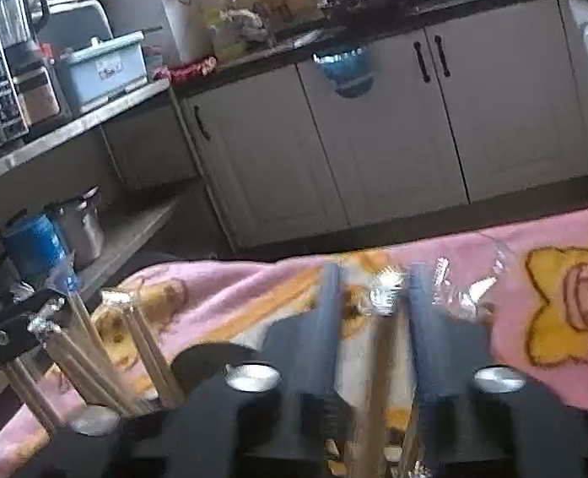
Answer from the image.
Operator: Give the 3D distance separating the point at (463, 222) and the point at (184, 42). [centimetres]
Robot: 125.7 centimetres
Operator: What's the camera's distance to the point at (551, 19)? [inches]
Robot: 49.5 inches
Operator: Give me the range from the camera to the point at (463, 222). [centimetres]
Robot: 158.3 centimetres
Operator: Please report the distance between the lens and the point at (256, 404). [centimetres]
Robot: 8.4 centimetres
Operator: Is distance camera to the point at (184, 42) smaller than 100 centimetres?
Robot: No
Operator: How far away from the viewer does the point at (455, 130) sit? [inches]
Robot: 59.0 inches
